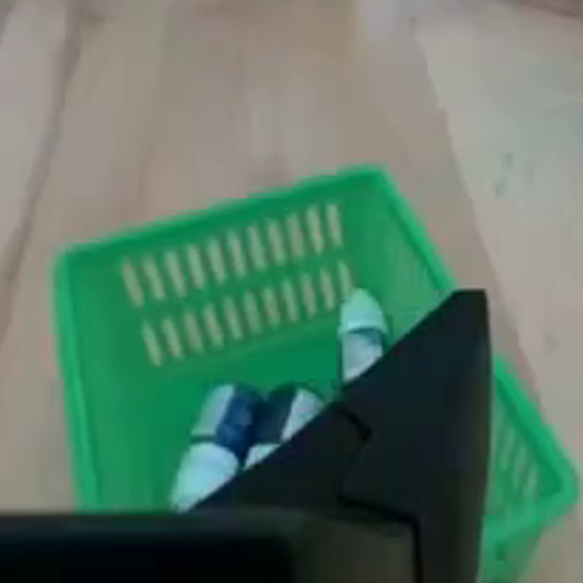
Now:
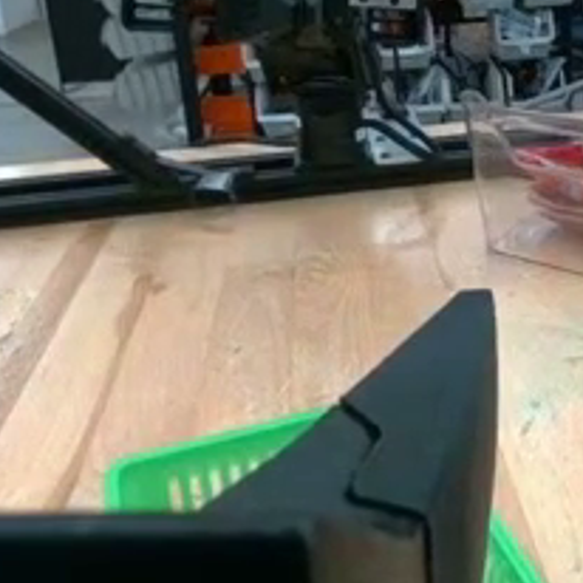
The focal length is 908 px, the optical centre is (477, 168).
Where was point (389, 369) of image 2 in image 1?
on the gripper
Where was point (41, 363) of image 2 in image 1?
out of view
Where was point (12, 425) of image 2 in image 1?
out of view
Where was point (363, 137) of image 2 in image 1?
out of view
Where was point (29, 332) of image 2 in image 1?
out of view
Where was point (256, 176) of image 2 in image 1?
out of view
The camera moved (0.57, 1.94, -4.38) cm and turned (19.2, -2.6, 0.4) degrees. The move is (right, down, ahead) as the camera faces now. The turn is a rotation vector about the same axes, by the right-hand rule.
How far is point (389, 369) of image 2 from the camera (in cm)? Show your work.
In image 1: it moves with the camera, so can't triangulate
Depth ~ 8.0 cm
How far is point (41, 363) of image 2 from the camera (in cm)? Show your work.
In image 1: out of view, so can't triangulate
Depth ~ 49.4 cm
